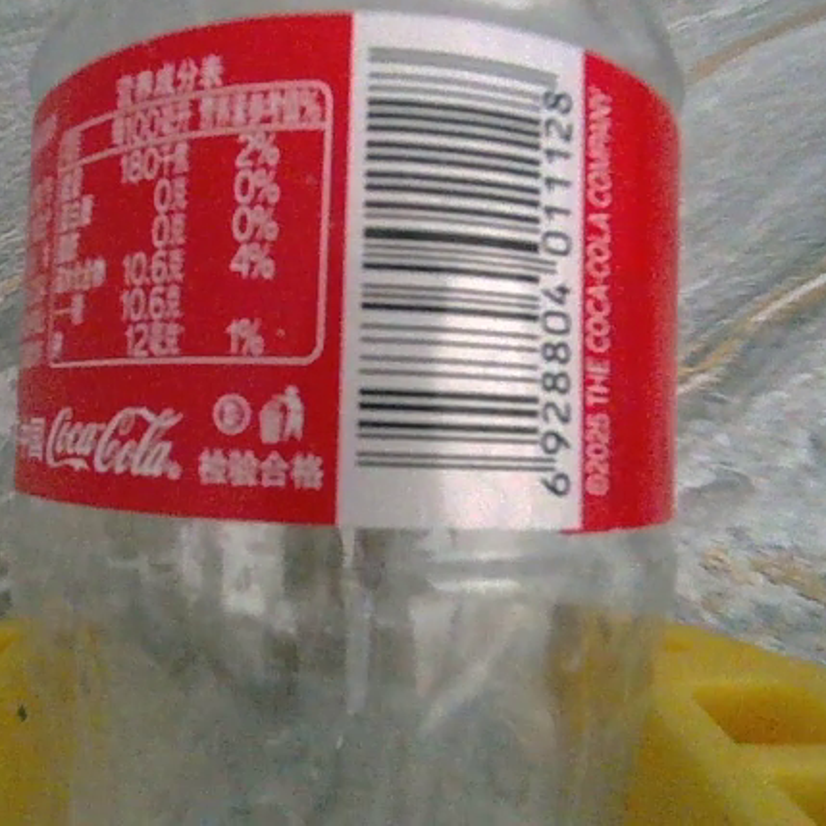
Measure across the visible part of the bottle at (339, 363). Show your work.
True size ≈ 6.1 cm
Edges: (24, 358), (673, 369)
Size in pixels = √((673 - 24)² + (369 - 358)²) = 649 px
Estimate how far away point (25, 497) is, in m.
0.069
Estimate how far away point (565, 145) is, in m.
0.061
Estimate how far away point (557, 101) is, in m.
0.061
